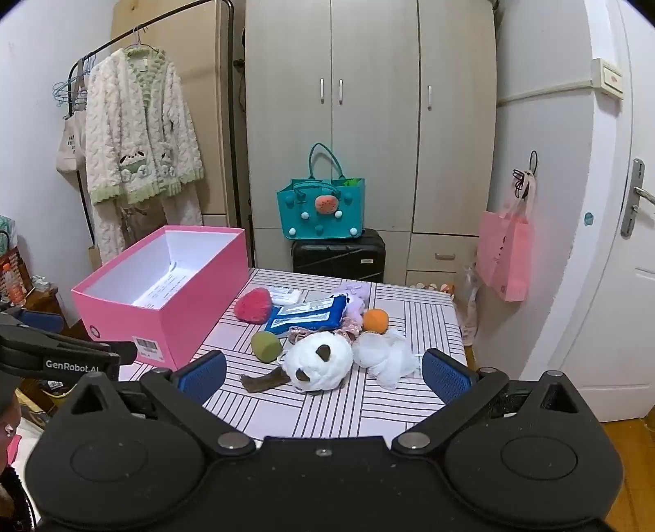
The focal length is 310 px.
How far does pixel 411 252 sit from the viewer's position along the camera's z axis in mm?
1306

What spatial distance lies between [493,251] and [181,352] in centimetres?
101.4

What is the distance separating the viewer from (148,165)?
945mm

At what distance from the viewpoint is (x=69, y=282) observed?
120.4cm

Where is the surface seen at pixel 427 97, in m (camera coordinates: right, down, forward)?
(0.405, -0.719, 0.976)

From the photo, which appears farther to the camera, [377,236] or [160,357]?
[377,236]

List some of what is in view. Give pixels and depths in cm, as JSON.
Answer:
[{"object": "wardrobe", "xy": [369, 123], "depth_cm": 105.2}]

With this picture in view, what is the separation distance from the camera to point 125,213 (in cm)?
134.1

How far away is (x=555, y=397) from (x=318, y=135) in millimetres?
1188

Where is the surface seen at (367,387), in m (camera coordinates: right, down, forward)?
(0.056, 0.132, 0.368)

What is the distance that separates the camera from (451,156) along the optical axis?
3.551 feet

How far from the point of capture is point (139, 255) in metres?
0.515

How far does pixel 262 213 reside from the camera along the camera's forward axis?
1.256 meters

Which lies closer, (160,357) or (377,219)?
(160,357)

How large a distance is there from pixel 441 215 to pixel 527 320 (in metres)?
0.592

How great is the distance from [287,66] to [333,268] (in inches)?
32.07

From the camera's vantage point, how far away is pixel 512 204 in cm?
88.3

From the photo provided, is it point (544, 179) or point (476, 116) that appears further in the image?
point (476, 116)
